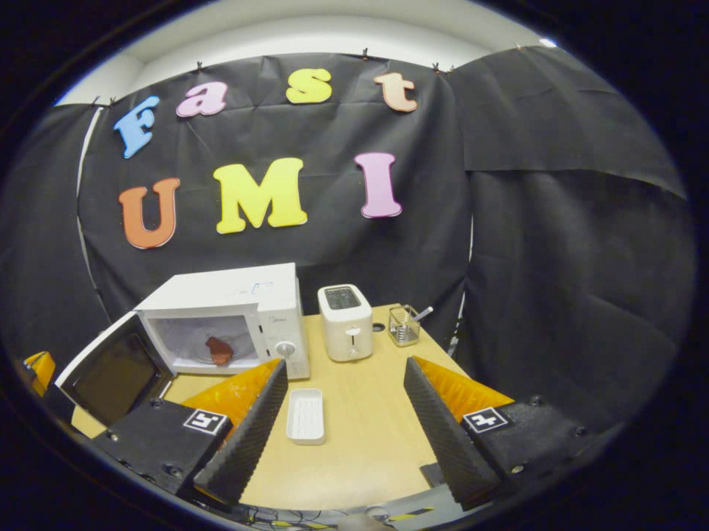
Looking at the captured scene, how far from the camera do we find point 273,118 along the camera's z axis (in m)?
0.733

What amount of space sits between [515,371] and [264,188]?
1429 millimetres

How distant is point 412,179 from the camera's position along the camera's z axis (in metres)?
0.924

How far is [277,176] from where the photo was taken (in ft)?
2.708

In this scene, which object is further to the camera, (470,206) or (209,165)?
(470,206)

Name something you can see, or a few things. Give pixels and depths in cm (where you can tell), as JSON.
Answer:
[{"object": "white toaster", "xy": [345, 321], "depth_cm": 56.7}, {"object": "table", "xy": [363, 442], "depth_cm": 33.4}, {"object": "small white tray", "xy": [306, 415], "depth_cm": 39.0}, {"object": "white microwave", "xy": [245, 294], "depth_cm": 48.4}, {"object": "wire utensil basket", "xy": [404, 326]}]

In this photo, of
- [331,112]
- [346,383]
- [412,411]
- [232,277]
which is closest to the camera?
[412,411]

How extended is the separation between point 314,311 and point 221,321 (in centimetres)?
41.7

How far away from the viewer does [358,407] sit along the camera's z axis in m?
0.437

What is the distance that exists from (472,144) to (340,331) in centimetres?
104.2

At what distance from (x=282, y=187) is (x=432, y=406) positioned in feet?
3.020

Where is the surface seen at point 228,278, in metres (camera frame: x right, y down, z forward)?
(-0.350, 0.039, 0.588)

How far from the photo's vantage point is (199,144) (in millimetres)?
673

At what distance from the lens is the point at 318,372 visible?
1.836 ft

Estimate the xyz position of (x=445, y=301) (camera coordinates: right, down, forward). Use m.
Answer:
(0.466, 0.203, 1.121)

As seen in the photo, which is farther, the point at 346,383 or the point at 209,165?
the point at 209,165

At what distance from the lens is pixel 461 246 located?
104.2cm

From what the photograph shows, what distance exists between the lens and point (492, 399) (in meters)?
0.077
